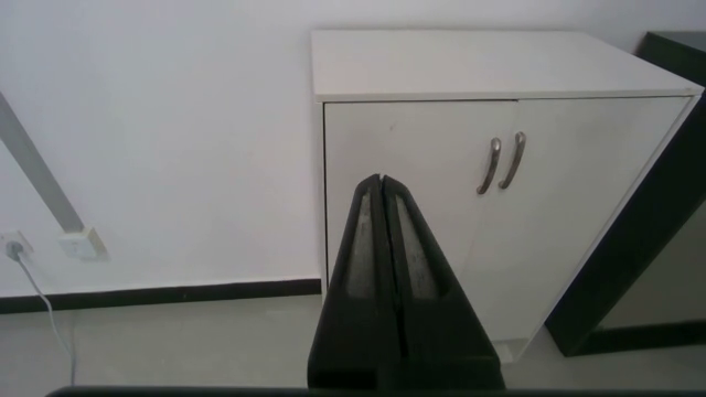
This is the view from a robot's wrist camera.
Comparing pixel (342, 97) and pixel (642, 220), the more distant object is pixel (642, 220).
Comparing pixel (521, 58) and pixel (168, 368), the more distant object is pixel (168, 368).
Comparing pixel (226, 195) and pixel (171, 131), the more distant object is pixel (226, 195).
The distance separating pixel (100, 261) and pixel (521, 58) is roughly 1011 millimetres.
